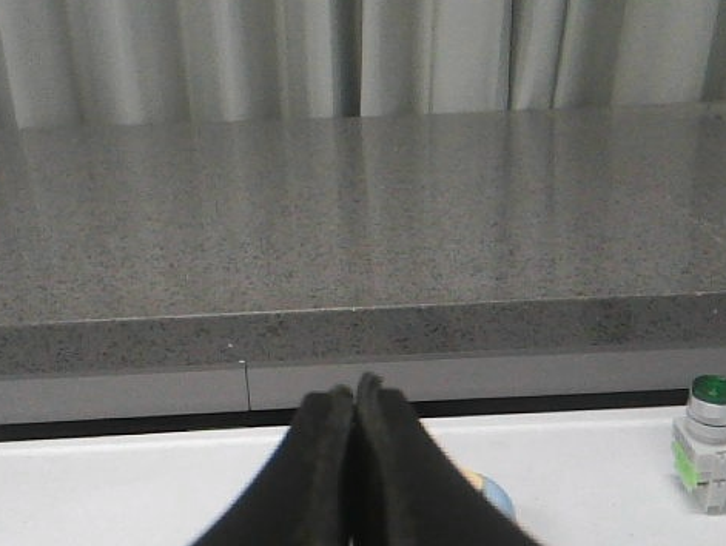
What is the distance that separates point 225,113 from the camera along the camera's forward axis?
1104 millimetres

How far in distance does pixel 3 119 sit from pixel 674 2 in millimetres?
980

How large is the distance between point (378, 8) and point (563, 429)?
2.261ft

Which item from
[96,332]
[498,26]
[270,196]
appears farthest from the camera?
[498,26]

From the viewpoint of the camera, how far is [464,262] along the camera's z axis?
588 mm

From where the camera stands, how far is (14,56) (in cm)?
102.8

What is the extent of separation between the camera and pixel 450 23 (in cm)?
105.1

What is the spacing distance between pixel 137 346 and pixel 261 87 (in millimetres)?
654

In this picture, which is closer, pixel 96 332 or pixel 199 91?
pixel 96 332

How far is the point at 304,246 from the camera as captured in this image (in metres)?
0.629

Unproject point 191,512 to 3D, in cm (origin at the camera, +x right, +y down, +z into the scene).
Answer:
(-10.8, 15.2, 48.1)

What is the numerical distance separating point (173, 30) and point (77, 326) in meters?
0.672

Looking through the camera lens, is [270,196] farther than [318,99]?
No

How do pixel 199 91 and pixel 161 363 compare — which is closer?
pixel 161 363

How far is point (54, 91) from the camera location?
3.516 feet

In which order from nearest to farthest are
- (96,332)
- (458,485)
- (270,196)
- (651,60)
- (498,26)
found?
1. (458,485)
2. (96,332)
3. (270,196)
4. (498,26)
5. (651,60)

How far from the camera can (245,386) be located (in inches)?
21.73

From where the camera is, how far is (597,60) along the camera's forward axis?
1116mm

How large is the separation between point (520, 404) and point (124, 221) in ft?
1.286

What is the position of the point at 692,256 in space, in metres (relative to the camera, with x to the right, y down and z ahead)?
(0.250, -0.012, 0.581)

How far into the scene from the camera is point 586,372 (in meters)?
0.555

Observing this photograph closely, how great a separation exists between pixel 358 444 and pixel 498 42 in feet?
3.349

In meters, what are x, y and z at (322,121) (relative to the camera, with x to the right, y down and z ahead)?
(-0.058, -0.218, 1.081)
